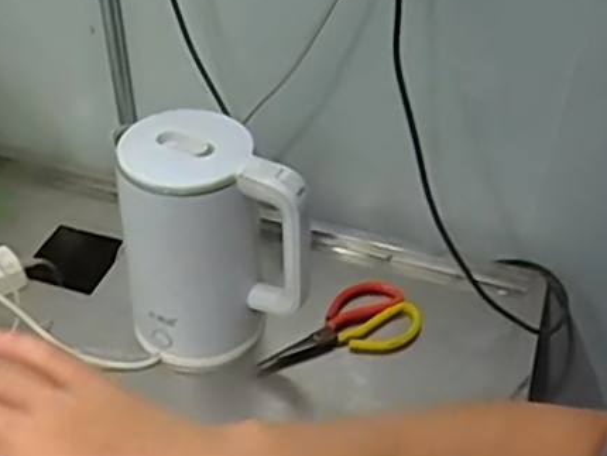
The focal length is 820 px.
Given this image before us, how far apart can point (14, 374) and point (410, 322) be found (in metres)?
0.62

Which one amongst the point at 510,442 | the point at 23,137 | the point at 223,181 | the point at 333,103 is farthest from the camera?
the point at 23,137

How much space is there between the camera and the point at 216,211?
74.5cm

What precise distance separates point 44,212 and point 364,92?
0.44 m

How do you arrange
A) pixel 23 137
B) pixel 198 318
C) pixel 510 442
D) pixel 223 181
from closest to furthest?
pixel 510 442 → pixel 223 181 → pixel 198 318 → pixel 23 137

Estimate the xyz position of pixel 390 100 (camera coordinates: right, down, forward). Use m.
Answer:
(0.091, -0.134, 0.870)

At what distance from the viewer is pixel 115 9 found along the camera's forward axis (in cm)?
89.8

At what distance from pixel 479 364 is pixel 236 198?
0.32 m

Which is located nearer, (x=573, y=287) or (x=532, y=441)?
(x=532, y=441)

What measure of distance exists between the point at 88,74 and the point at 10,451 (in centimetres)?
72.8

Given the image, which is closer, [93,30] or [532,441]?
[532,441]

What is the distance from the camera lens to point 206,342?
0.84 metres

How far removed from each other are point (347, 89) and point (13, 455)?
64.5 centimetres

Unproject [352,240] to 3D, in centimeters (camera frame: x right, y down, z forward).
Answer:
(5.9, 1.5, 99.5)

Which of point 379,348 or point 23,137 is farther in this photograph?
point 23,137

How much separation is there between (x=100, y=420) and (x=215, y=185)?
0.41 meters

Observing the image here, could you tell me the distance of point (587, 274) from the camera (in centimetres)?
96.7

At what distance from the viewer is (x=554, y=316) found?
3.109 ft

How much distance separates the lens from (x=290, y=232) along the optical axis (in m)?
0.75

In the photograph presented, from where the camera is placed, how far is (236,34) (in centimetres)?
92.1

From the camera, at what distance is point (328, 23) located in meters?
0.83

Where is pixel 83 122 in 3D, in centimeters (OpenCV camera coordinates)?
(-27.5, -13.3, 103.9)

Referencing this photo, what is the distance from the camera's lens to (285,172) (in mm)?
723
